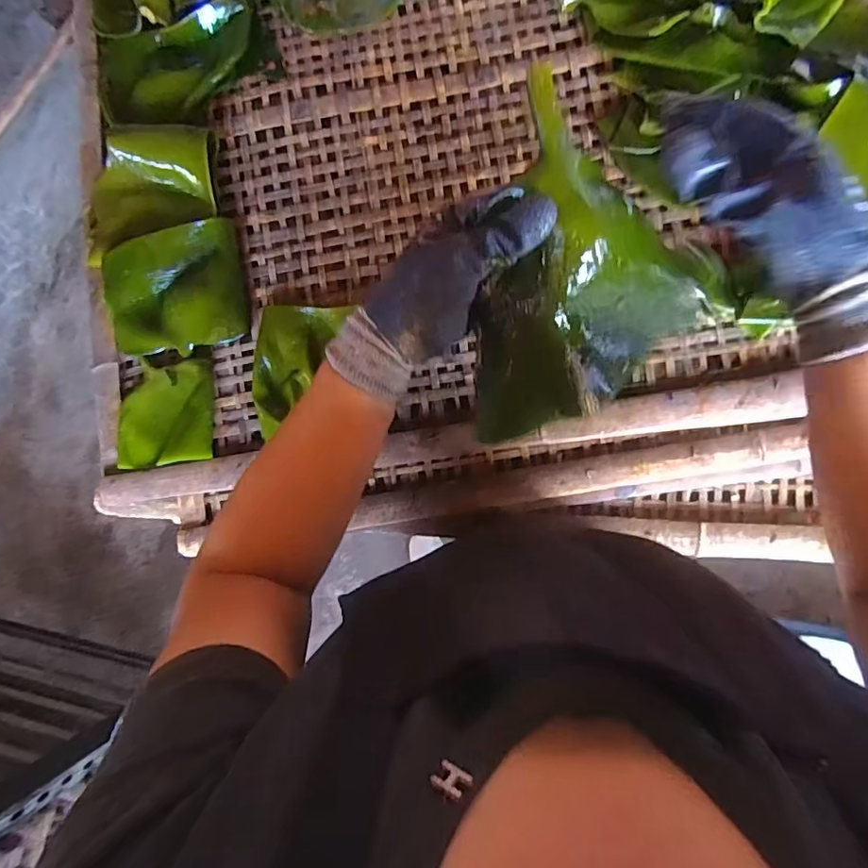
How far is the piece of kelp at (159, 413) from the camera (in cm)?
58.9
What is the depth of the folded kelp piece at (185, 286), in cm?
57.9
